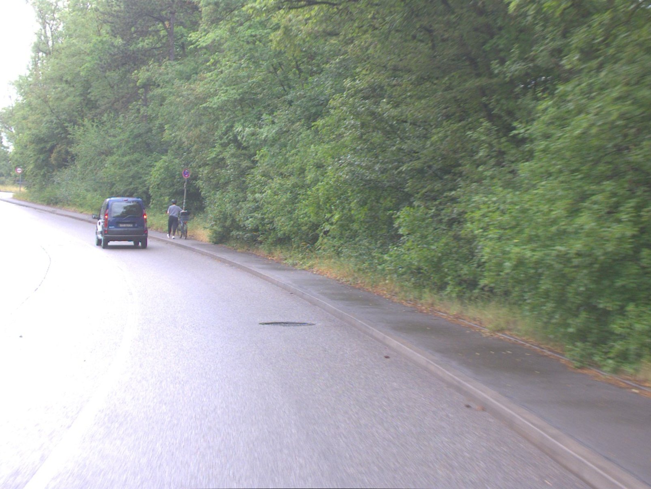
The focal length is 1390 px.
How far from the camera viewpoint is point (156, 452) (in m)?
9.39

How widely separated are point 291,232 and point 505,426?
30.8 meters

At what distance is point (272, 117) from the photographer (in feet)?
156

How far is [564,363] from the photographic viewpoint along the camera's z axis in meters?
14.3

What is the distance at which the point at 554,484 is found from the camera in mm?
8316

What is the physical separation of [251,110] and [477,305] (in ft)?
93.2

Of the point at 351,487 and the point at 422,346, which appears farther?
the point at 422,346

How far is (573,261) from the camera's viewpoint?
14.3m

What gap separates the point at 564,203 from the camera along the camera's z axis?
14296mm

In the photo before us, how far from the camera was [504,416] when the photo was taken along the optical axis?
10.7m

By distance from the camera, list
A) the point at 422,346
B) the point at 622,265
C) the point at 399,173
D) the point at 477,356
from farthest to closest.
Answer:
the point at 399,173, the point at 422,346, the point at 477,356, the point at 622,265

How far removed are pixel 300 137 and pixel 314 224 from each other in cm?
403

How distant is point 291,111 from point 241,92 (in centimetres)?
582

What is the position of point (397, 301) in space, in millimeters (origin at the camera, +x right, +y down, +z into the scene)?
(1238, 973, 23986)

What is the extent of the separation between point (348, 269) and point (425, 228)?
7.49m

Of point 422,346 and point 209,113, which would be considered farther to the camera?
point 209,113

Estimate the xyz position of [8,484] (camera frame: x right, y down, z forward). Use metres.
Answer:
(-1.85, 1.39, 8.11)

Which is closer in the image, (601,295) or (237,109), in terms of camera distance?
(601,295)

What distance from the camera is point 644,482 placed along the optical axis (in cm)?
783

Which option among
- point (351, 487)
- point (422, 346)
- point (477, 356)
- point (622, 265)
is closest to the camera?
point (351, 487)

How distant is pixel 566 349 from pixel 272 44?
96.7 ft

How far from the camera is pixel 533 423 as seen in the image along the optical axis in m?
10.1

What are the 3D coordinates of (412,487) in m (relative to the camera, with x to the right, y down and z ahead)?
(0.51, 1.42, 8.24)
